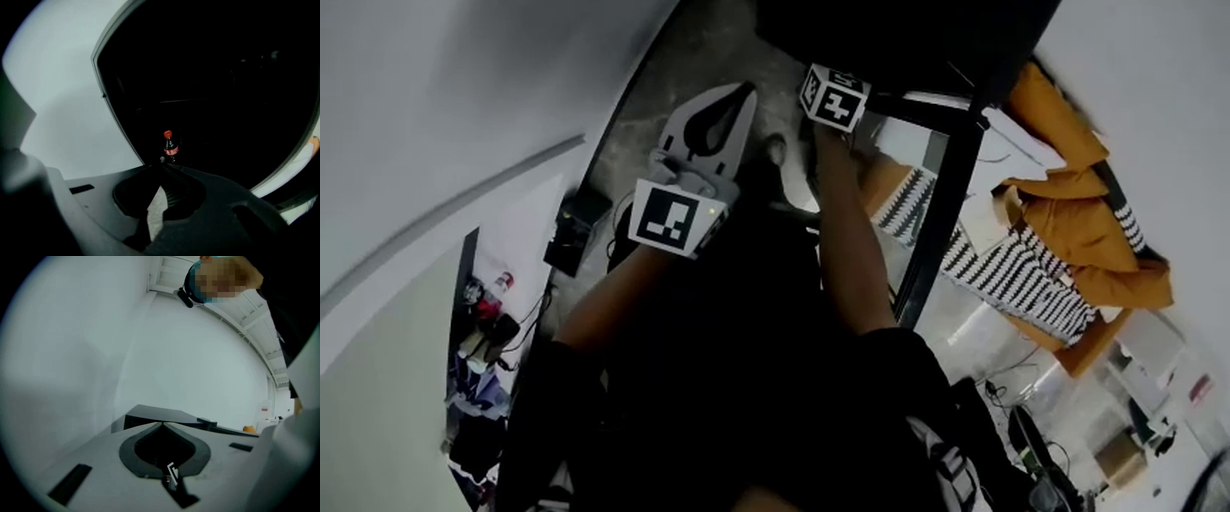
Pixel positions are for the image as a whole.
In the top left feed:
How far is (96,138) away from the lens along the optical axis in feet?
1.302

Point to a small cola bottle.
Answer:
(170, 145)

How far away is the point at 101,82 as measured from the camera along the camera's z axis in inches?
4.86
